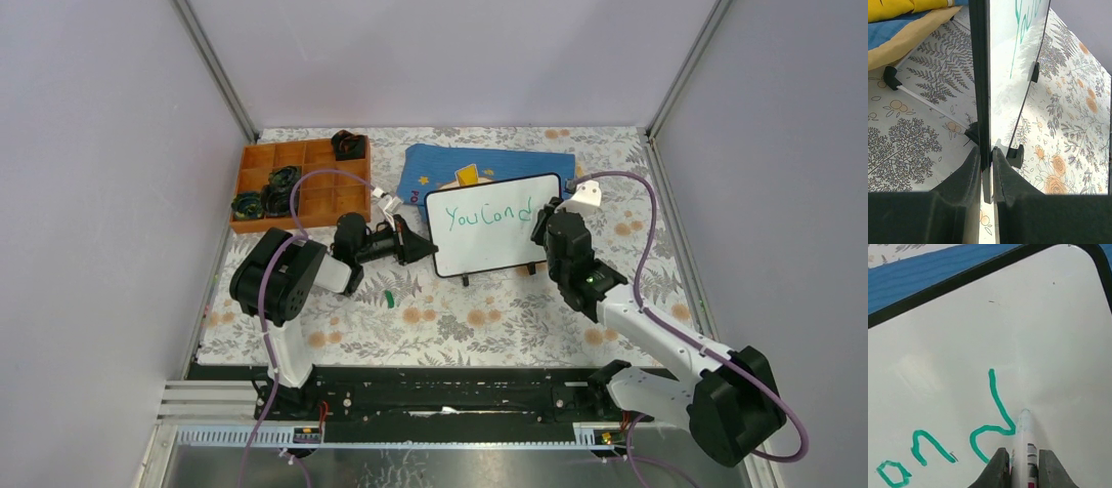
> Which is closer to the camera if you compare the spot at (x=874, y=264) and the spot at (x=935, y=407)?
(A) the spot at (x=935, y=407)
(B) the spot at (x=874, y=264)
(A) the spot at (x=935, y=407)
> Depth estimate for the spot at (x=945, y=245), please.
(A) 41.8 inches
(B) 20.5 inches
(C) 10.1 inches
(D) 85.1 inches
(B) 20.5 inches
> how far apart the board at (x=909, y=359) and the spot at (x=896, y=422)
(A) 0.7 inches
(B) 1.4 inches
(B) 1.4 inches
> How far into the scene is the spot at (x=878, y=276), counting from the camera?
(A) 95.1 inches
(B) 43.6 inches
(C) 20.0 inches
(D) 207.4 inches
(C) 20.0 inches
> What depth does the camera see the board at (x=909, y=359) at?
(A) 8.0 inches
(B) 4.2 inches
(C) 15.4 inches
(D) 2.2 inches
(A) 8.0 inches
